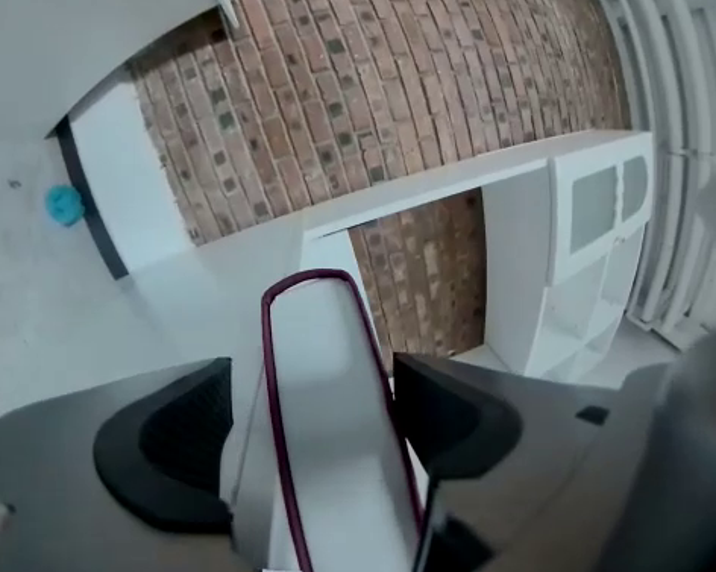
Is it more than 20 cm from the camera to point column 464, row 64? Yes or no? Yes
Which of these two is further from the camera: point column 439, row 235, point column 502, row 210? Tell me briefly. Point column 439, row 235.
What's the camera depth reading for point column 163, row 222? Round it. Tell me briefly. 52 cm or so.
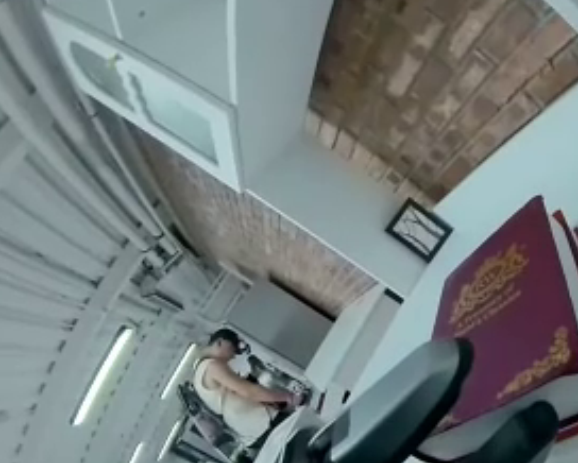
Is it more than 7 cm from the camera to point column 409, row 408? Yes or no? Yes
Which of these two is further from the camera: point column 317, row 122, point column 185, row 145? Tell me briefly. Point column 317, row 122.
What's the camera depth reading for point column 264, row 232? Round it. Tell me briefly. 214 cm or so.
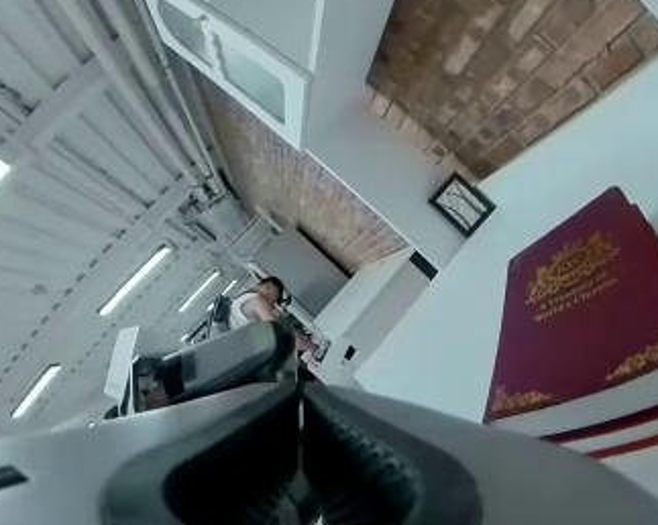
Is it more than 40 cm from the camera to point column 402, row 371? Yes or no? Yes
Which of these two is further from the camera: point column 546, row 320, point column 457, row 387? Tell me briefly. Point column 457, row 387.
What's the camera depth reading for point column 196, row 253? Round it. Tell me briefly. 443 cm or so.
